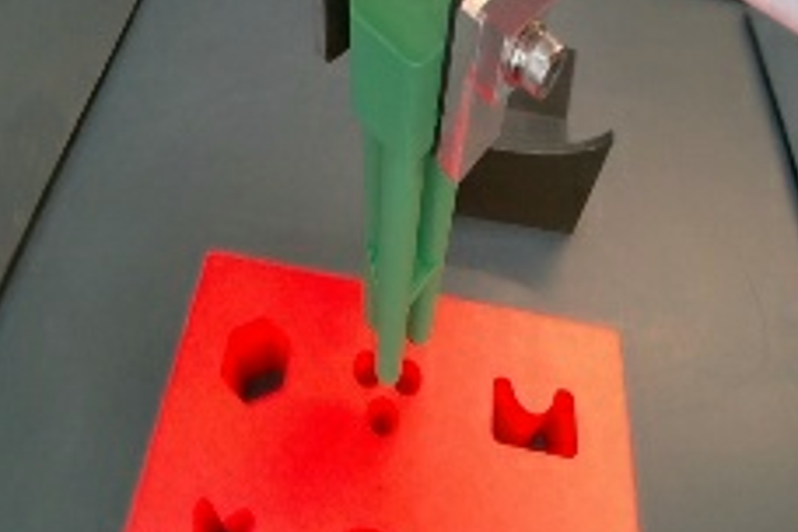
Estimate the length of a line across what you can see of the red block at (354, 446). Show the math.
Physical size ≈ 22.8 cm
Edges: (152, 446), (628, 446)
Size in pixels = 628 - 152 = 476 px
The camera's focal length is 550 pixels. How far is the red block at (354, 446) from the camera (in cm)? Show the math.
Distance from the camera = focal length · physical size / size in pixels = 550 · 22.8 / 476 = 26.3 cm
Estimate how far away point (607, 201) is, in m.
0.392
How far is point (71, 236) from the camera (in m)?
0.366
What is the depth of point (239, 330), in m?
0.288
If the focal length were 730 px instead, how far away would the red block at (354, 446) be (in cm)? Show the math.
Distance from the camera = focal length · physical size / size in pixels = 730 · 22.8 / 476 = 35.0 cm
